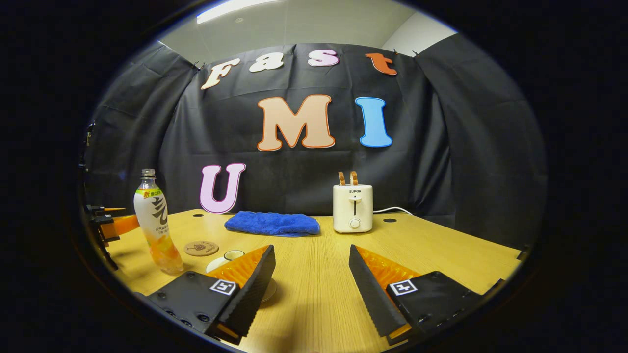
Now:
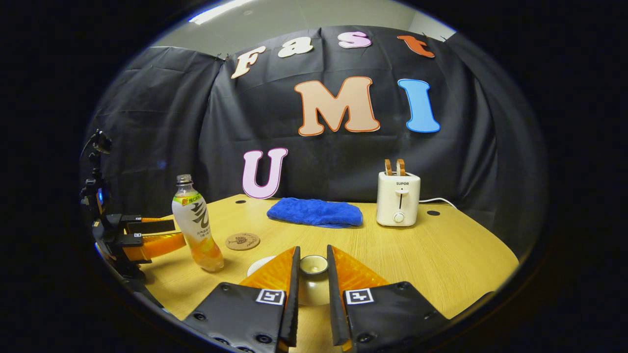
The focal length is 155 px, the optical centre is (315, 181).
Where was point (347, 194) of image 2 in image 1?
[303, 208]
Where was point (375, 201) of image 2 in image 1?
[331, 213]
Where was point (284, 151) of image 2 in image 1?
[242, 166]
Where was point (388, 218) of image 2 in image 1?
[345, 224]
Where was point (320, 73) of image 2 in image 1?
[284, 90]
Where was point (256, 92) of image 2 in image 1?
[222, 105]
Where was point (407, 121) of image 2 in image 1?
[360, 137]
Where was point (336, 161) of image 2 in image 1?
[291, 175]
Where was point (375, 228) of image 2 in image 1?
[333, 235]
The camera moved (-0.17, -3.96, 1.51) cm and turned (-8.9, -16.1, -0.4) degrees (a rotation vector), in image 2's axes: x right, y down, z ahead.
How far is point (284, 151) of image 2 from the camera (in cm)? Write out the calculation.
Match in image 1: (242, 166)
Lens distortion: too large to triangulate
Depth: about 78.9 cm
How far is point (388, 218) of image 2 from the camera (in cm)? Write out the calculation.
Match in image 1: (345, 224)
Lens distortion: too large to triangulate
Depth: about 40.9 cm
